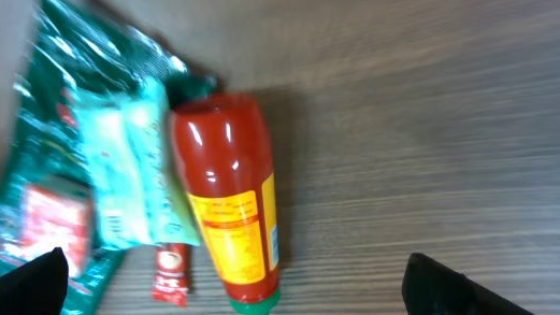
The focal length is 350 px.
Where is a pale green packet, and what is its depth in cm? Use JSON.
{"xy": [142, 203], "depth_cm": 24.5}
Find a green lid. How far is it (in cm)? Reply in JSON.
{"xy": [256, 310], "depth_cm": 24.7}
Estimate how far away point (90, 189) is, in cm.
27.1
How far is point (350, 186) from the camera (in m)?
0.241
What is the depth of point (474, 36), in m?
0.198
